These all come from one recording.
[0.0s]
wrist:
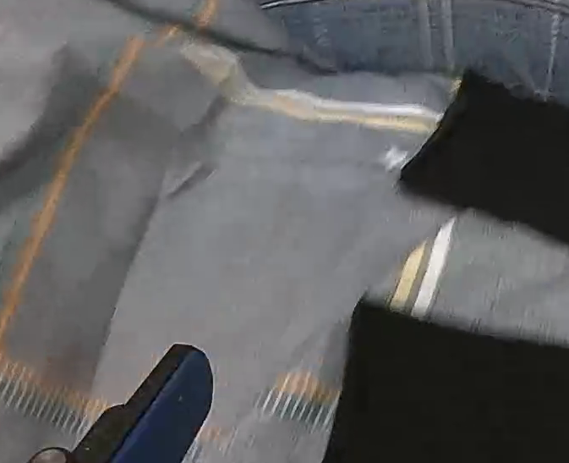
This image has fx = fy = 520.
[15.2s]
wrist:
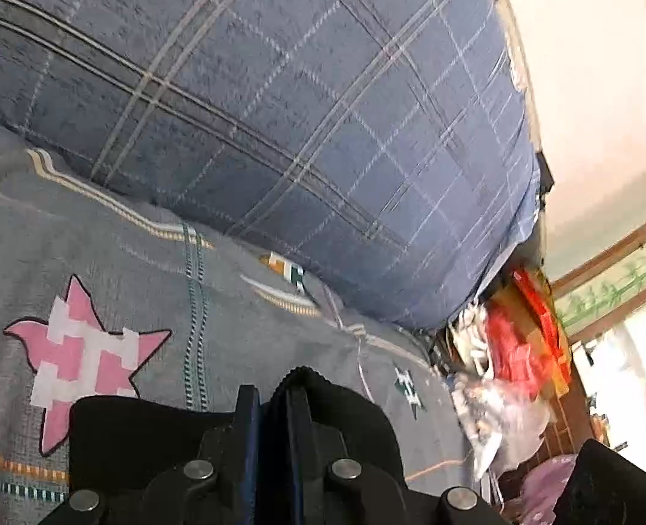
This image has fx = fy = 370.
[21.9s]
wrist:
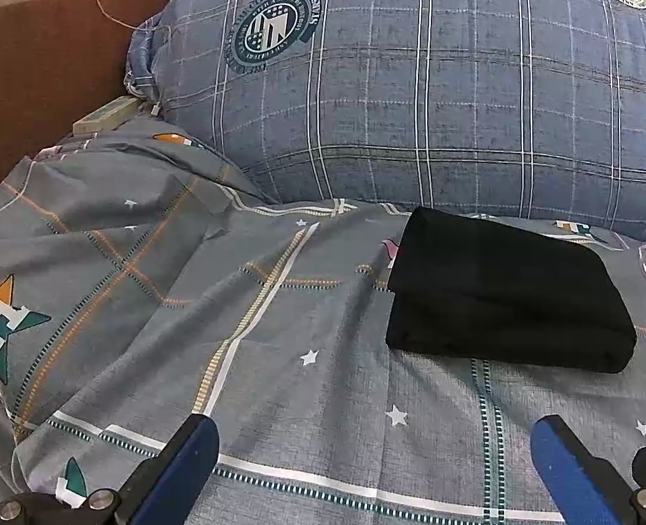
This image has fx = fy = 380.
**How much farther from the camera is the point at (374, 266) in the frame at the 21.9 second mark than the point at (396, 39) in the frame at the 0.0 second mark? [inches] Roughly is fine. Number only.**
3

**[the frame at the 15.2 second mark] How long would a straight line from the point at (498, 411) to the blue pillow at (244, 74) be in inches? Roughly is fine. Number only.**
30

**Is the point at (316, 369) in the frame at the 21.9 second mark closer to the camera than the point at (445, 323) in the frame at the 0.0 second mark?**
No

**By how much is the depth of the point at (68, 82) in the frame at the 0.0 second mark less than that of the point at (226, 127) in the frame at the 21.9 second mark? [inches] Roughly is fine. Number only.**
13

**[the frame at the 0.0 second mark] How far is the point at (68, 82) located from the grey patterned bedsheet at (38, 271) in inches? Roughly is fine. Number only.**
4

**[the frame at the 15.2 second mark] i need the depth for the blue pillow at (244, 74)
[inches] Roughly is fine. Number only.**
10

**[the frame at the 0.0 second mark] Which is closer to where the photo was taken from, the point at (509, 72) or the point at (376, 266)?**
point at (376, 266)

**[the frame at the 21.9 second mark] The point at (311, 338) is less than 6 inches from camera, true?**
No

